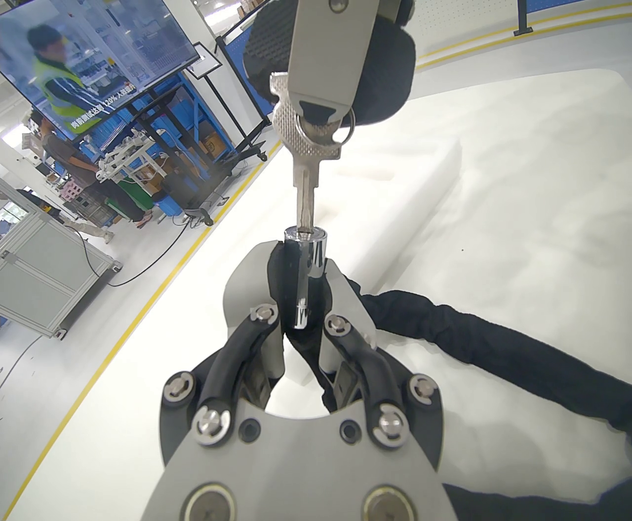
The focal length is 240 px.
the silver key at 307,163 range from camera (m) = 0.090
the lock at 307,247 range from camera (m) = 0.107
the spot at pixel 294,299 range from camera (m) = 0.115
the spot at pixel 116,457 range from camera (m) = 0.233
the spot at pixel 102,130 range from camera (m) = 2.771
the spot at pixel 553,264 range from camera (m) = 0.172
